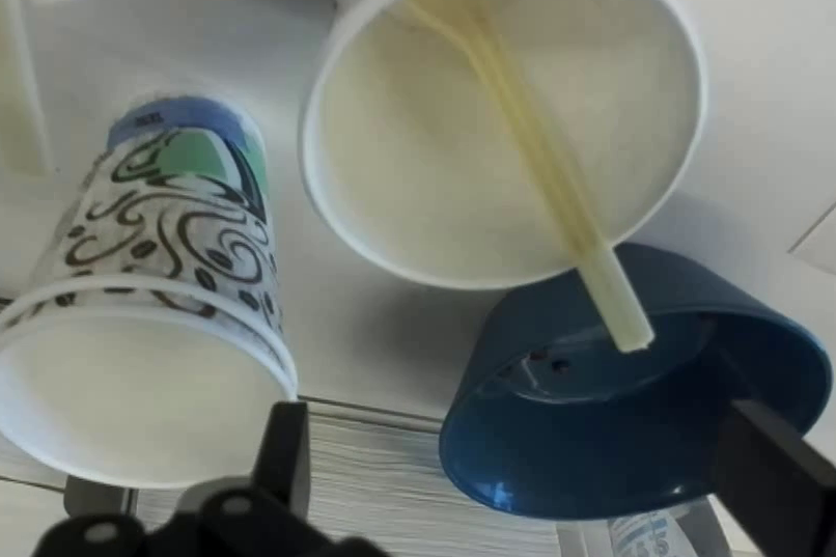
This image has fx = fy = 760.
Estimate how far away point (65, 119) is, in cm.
28.4
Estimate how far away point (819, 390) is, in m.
0.332
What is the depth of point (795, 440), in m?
0.136
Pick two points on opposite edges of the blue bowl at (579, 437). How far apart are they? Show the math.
Real size: about 16.2 cm
Edge pixels: (441, 461), (788, 318)
Size in the image = sqrt((788 - 441)^2 + (461 - 318)^2) = 375 px
